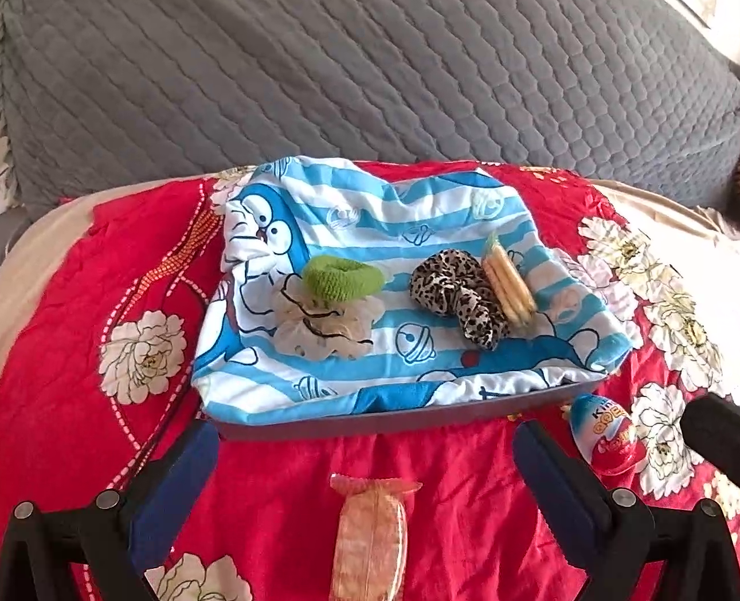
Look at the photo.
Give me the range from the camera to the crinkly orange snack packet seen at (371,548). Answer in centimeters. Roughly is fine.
16 centimeters.
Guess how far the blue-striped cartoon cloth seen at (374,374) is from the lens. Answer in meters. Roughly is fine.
0.27 meters.
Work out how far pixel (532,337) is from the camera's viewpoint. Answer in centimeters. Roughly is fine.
28 centimeters.
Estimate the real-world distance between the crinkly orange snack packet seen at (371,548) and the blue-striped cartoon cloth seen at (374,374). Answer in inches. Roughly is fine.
5 inches.
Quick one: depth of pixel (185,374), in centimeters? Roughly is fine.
25 centimeters.
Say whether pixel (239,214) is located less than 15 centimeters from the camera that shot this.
No.
